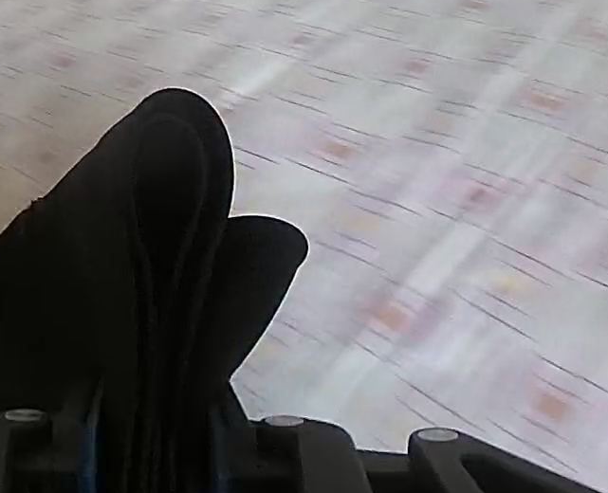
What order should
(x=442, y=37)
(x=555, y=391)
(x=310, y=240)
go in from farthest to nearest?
1. (x=442, y=37)
2. (x=310, y=240)
3. (x=555, y=391)

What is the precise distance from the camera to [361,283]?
1.053 ft

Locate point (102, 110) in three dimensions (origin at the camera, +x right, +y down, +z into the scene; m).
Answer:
(-0.134, -0.092, 0.455)

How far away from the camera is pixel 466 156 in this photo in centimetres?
35.8

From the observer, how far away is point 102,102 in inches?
18.20

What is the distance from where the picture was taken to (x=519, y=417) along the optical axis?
0.263 metres

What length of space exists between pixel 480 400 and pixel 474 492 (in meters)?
0.203

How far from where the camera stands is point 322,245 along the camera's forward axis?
340 millimetres

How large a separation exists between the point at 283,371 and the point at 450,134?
159 mm

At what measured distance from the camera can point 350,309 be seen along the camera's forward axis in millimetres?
313

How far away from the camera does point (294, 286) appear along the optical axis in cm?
32.7

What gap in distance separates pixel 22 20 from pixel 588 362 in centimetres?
56.7

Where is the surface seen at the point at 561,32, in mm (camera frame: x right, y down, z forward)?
(167, -129, 411)

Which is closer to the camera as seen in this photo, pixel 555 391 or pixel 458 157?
pixel 555 391

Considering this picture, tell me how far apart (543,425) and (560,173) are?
0.440 feet

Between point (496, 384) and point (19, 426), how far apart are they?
224mm

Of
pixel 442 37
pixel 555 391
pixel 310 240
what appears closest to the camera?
pixel 555 391

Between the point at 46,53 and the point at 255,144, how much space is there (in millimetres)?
249

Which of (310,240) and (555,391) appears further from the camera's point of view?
(310,240)

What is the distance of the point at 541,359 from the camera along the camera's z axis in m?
0.278

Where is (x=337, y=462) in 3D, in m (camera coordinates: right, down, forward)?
(0.005, 0.027, 0.085)

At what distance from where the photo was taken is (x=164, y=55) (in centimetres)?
48.4
